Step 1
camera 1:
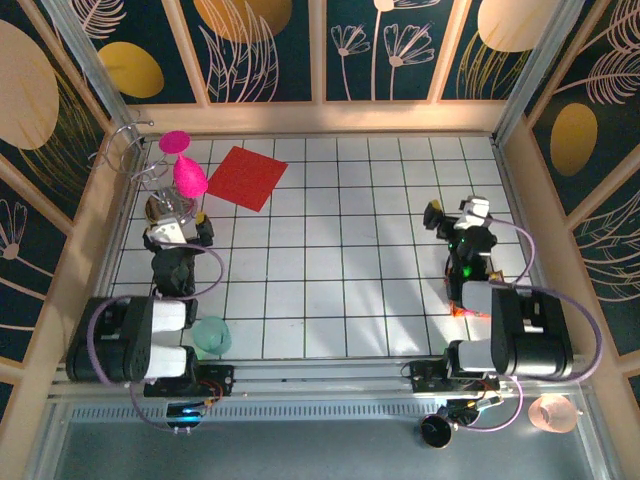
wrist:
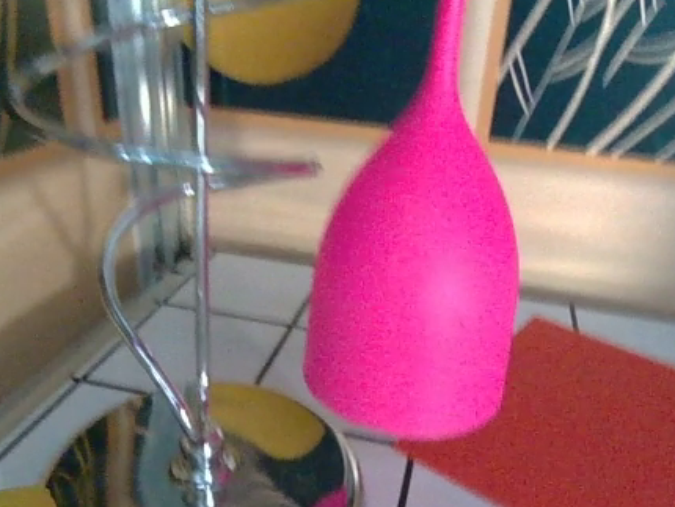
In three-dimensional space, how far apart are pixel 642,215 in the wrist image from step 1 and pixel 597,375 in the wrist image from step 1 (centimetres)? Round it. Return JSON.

{"value_cm": 15}

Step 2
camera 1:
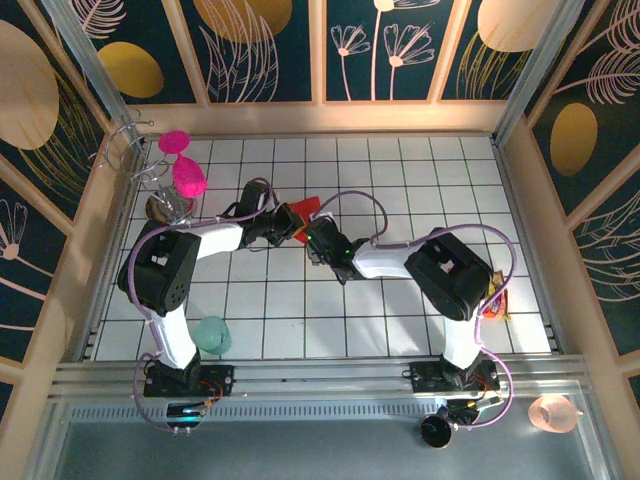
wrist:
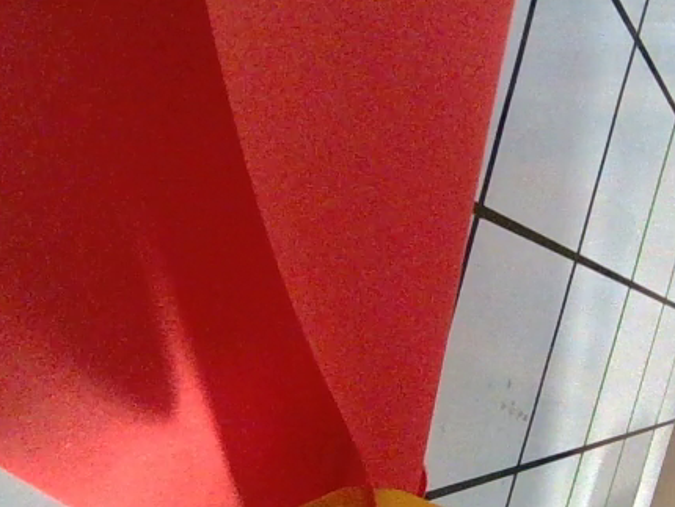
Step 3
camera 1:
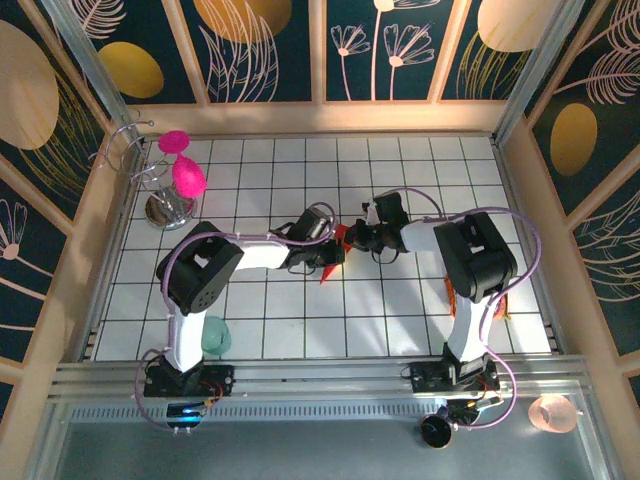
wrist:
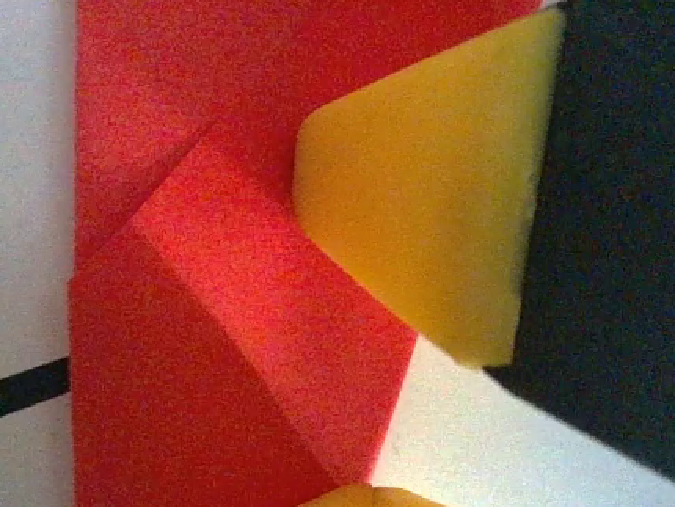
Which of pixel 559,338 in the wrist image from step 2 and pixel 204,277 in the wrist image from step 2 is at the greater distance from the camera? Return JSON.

{"value": "pixel 559,338 in the wrist image from step 2"}

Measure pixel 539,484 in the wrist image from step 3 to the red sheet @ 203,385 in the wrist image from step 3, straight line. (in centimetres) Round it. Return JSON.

{"value_cm": 7}

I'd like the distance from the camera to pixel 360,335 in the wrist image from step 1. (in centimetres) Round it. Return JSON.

{"value_cm": 21}

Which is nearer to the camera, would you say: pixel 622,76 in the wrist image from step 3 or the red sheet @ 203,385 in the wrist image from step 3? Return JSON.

{"value": "pixel 622,76 in the wrist image from step 3"}

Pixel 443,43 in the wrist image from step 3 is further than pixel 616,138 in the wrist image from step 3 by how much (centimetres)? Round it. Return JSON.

{"value_cm": 5}

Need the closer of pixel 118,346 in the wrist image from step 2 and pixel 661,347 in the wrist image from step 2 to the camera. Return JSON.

{"value": "pixel 118,346 in the wrist image from step 2"}

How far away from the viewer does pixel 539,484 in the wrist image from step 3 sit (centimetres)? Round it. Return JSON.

{"value_cm": 12}

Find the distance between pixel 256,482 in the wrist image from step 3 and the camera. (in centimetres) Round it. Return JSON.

{"value_cm": 8}

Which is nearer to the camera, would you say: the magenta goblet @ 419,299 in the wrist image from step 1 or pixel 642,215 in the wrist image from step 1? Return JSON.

{"value": "magenta goblet @ 419,299 in the wrist image from step 1"}

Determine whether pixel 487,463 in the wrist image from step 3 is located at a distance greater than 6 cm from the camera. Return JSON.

{"value": true}

